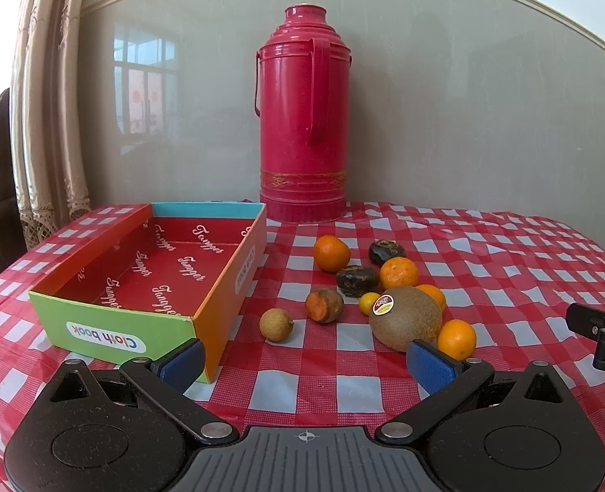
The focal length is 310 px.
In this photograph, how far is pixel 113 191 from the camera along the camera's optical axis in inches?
25.89

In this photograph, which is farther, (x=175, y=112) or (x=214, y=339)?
(x=175, y=112)

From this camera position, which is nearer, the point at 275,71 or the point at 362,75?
the point at 275,71

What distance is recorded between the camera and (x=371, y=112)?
0.561 meters

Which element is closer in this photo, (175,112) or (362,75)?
(362,75)

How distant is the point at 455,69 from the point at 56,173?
3.023 ft

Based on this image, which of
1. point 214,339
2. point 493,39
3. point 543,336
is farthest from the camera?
point 493,39

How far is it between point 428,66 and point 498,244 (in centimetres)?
37.7

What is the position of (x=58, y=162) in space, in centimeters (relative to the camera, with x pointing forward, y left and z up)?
(54.6, 58.3, 21.3)

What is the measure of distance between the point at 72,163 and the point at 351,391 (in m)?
0.750

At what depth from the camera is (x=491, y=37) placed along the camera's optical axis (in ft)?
1.501

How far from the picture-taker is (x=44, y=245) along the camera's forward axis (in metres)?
0.410

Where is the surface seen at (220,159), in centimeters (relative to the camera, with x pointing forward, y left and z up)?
(61.7, 17.4, 18.3)

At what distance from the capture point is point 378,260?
1.143ft

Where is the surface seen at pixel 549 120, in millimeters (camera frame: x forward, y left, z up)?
(506, -579, 312)

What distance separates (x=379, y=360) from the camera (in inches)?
8.52

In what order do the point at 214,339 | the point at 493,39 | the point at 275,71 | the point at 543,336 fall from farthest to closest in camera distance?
1. the point at 493,39
2. the point at 275,71
3. the point at 543,336
4. the point at 214,339

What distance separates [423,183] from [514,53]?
1.322ft

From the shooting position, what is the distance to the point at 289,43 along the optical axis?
1.260 feet

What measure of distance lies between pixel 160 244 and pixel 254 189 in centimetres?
27.7

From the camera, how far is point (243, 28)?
1.659 feet

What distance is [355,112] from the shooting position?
563 millimetres

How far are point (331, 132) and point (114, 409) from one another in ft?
1.486
